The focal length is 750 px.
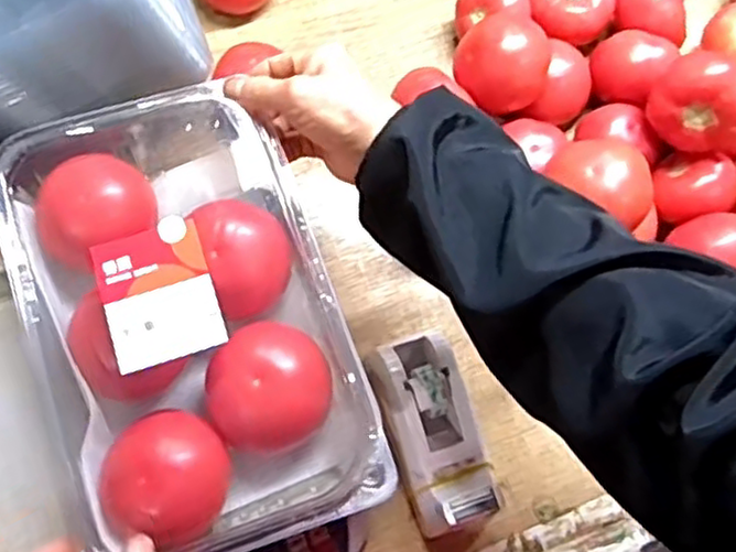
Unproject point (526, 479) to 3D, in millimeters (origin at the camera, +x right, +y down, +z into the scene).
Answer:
(121, 156, 594)

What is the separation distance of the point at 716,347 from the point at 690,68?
12.33 inches

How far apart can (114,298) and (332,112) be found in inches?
6.40

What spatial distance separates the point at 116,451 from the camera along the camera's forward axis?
42.6 centimetres

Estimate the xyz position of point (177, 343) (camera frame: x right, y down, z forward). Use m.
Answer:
(-0.105, 0.037, 0.412)

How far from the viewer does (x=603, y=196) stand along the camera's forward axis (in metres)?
0.542

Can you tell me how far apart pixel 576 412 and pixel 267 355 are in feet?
0.573

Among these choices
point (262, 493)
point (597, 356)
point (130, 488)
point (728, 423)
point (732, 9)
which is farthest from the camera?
point (732, 9)

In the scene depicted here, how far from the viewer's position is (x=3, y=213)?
0.437 m

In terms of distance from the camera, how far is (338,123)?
429mm

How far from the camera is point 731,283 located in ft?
1.273

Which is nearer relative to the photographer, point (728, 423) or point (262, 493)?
point (728, 423)

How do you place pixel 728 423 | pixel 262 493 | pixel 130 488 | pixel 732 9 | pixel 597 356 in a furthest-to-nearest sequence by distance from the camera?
1. pixel 732 9
2. pixel 262 493
3. pixel 130 488
4. pixel 597 356
5. pixel 728 423

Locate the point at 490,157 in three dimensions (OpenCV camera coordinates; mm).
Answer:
(69, -67, 421)

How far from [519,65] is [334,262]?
21.9 cm

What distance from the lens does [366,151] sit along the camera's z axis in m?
0.431

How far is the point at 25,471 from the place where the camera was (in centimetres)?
47.3

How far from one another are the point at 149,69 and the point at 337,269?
0.725ft

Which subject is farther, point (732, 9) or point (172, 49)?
point (732, 9)

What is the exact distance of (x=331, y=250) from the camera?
633mm

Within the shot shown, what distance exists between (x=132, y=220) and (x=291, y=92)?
13.0 centimetres

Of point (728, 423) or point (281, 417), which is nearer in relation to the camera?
point (728, 423)

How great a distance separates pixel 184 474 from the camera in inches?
16.91
